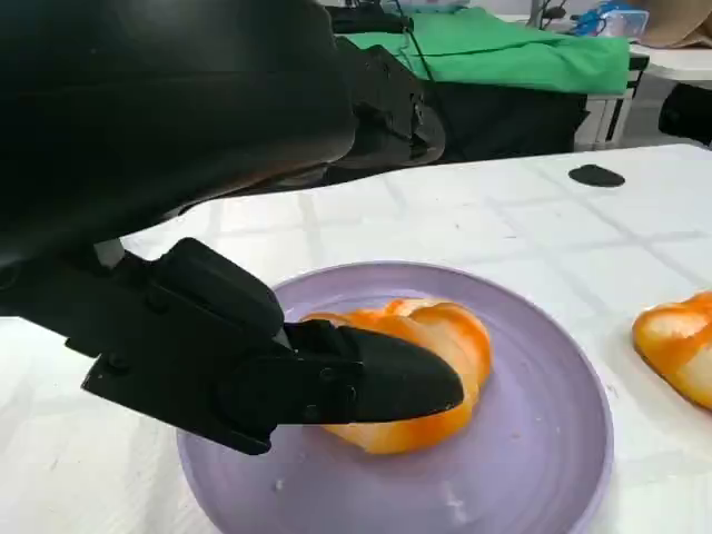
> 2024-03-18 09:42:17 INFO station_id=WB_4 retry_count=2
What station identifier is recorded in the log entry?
The recorded station identifier is WB_4.
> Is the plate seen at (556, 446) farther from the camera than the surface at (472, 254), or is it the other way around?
The surface at (472, 254).
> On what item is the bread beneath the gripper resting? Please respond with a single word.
Plate
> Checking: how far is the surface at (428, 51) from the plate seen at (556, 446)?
~63.4 cm.
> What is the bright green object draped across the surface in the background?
It is a piece of green cloth.
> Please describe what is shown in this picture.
A black robotic gripper is positioned over a piece of bread on a purple plate, which sits on a white table with another piece of bread to the right.
